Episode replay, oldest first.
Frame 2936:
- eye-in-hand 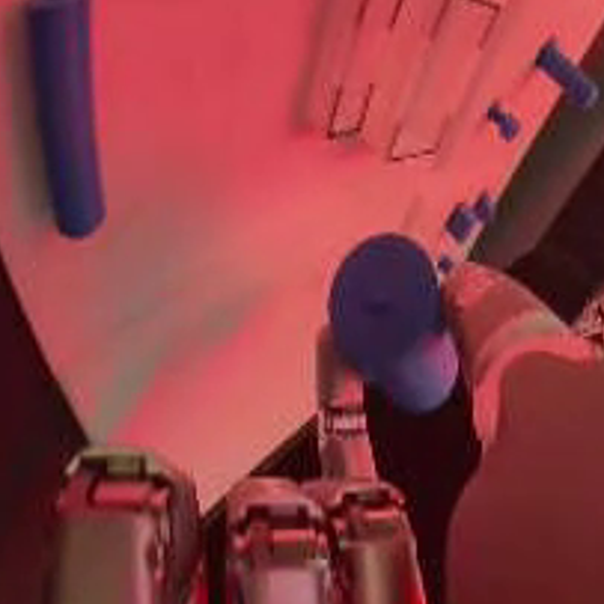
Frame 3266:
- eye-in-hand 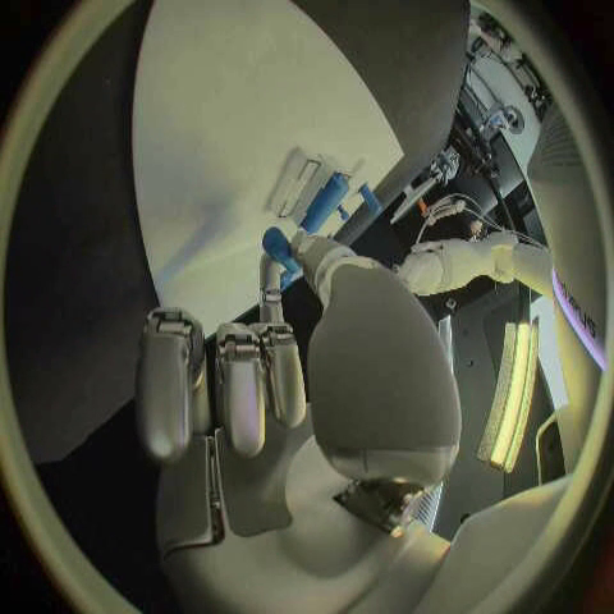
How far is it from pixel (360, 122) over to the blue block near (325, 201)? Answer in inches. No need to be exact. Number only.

3

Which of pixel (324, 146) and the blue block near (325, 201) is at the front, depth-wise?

pixel (324, 146)

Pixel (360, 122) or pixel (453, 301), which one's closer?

pixel (360, 122)

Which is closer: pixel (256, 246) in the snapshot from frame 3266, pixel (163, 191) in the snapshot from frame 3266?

pixel (163, 191) in the snapshot from frame 3266

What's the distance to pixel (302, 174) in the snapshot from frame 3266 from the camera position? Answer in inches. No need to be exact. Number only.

5

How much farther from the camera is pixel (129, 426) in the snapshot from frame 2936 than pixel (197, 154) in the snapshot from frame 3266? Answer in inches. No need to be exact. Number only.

5

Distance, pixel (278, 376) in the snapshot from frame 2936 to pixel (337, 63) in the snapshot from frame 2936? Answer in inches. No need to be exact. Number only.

7

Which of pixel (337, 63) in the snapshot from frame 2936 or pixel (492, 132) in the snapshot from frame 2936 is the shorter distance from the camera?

pixel (337, 63) in the snapshot from frame 2936

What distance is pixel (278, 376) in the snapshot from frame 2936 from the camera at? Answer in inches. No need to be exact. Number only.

12

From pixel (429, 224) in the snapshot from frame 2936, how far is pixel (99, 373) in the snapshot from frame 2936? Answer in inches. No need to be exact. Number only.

9

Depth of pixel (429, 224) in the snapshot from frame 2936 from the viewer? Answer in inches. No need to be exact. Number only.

12

